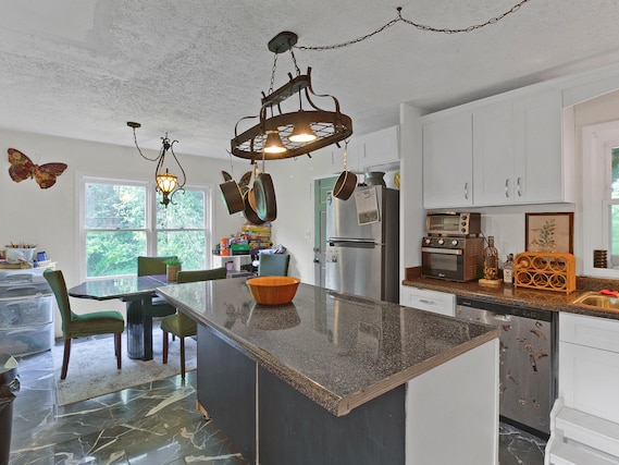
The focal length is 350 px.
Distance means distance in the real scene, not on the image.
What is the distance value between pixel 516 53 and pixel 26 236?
16.2ft

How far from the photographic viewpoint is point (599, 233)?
8.11 ft

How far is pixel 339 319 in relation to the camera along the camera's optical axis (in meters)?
1.50

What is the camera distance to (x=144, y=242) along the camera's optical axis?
4.78 metres

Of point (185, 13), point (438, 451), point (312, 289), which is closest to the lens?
point (438, 451)

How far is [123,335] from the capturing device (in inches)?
171

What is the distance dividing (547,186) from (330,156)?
2584 mm

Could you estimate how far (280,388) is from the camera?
154 cm

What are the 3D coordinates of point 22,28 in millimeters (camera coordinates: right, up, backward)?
(-1496, 1060, -1837)

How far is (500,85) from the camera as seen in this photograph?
254 centimetres

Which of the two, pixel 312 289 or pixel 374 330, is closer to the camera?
pixel 374 330

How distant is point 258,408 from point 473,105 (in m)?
2.62

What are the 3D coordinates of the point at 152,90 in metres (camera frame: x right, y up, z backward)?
(-1.19, 1.08, -2.68)

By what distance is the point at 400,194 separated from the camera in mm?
2991

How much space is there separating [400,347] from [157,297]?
3.28 metres

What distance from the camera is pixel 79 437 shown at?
223cm

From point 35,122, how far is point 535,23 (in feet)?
14.1

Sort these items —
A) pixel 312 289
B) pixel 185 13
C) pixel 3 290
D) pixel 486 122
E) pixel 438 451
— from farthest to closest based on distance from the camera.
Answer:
pixel 3 290
pixel 486 122
pixel 312 289
pixel 185 13
pixel 438 451

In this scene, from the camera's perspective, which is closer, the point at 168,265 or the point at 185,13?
the point at 185,13

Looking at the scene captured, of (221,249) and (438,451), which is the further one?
(221,249)

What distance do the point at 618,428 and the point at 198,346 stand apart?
2487mm

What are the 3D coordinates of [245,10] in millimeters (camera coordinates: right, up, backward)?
(-302, 1045, -1649)

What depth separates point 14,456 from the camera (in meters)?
2.03
